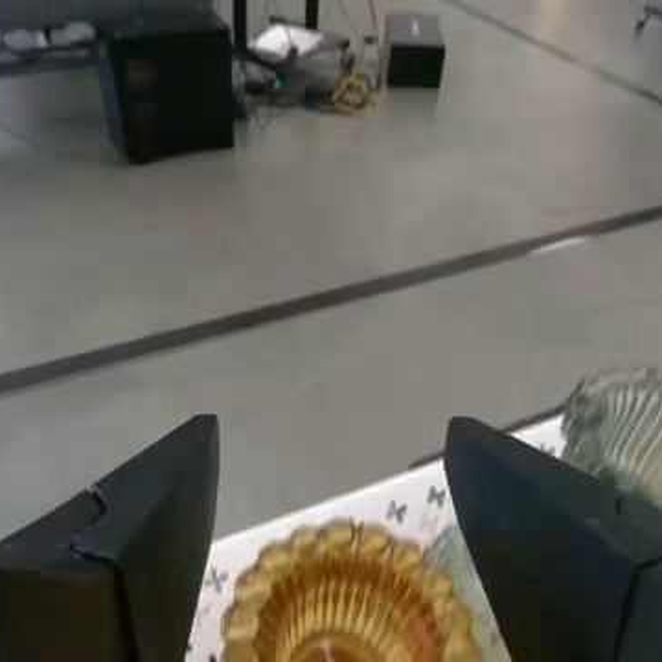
Operator: Say how far the tool tip is from the amber candle holder at <342, 594>.
Options: 2 inches | 3 inches
Robot: 3 inches
